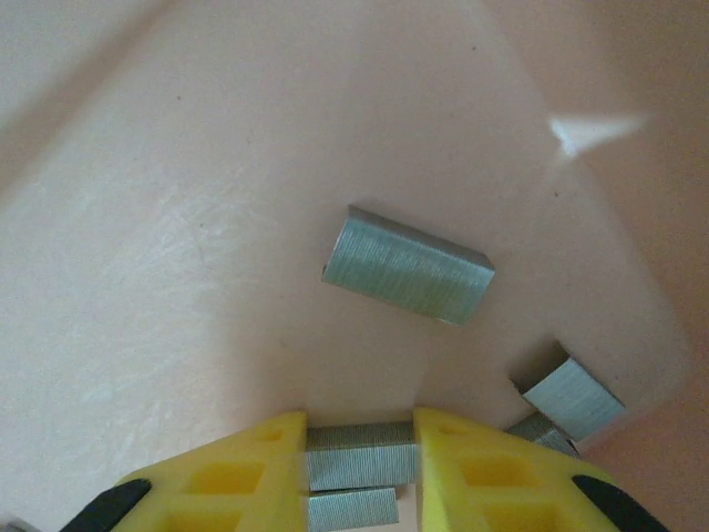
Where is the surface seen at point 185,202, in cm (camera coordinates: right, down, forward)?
(-2.8, -1.1, 7.1)

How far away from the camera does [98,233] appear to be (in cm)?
7.3

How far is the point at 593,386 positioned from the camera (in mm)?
83

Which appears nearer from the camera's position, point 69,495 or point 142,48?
point 142,48

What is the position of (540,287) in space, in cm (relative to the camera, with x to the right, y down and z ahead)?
(3.4, 0.4, 7.9)

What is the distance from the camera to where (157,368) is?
0.085m

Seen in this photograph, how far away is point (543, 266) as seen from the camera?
0.253ft

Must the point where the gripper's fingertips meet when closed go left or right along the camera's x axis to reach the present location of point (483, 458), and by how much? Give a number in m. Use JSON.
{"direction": "right", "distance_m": 0.020}

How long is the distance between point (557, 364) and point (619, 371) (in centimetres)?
1.3

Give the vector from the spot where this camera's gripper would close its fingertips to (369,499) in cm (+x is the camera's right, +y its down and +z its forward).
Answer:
(0.2, 1.6, 0.1)

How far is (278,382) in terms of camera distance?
0.087 m

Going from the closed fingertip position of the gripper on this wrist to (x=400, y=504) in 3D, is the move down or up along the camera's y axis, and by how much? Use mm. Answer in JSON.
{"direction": "down", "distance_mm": 21}

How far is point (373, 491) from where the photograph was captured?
0.307 feet

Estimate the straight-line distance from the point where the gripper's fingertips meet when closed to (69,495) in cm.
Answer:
7.0

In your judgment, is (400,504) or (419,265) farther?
(400,504)

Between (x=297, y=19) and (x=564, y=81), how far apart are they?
0.042 m

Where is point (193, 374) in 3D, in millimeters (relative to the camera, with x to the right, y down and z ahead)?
(-32, 21, 86)

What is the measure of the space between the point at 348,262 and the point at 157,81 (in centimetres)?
4.0

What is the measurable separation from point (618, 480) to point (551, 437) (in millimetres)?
16

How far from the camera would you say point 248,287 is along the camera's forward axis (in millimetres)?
78

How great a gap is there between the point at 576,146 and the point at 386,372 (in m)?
0.053

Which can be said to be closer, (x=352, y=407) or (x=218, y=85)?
(x=218, y=85)

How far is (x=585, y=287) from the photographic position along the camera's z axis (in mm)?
79

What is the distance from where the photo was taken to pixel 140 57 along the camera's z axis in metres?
0.063

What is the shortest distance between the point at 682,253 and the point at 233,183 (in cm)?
8.1
